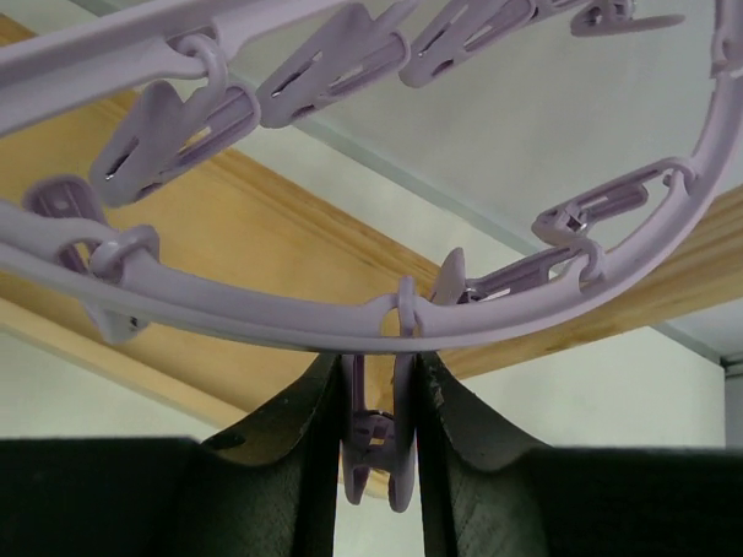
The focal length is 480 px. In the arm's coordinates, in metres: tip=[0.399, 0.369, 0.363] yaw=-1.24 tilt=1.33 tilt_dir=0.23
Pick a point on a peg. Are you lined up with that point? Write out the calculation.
Peg: pixel (372, 457)
Going straight down, the gripper lands at: (380, 346)
Error right in the image ~ -0.005 m
Error up in the image ~ -0.033 m
Image right, in the arm's axes = (cos(yaw), sin(yaw)) = (cos(-1.24), sin(-1.24)) = (0.325, -0.946)
Image up, in the arm's axes = (-sin(yaw), cos(yaw)) = (0.946, 0.325)
Move = error right * image right + error up * image up = -0.005 * (0.325, -0.946) + (-0.033) * (0.946, 0.325) = (-0.033, -0.006) m
Goal = tip + move = (0.399, 0.369) + (-0.033, -0.006) = (0.366, 0.363) m
Length of the move = sqrt((-0.033)**2 + (-0.006)**2) = 0.034 m
Lined up (within 0.02 m)? 0.034 >= 0.02, so no
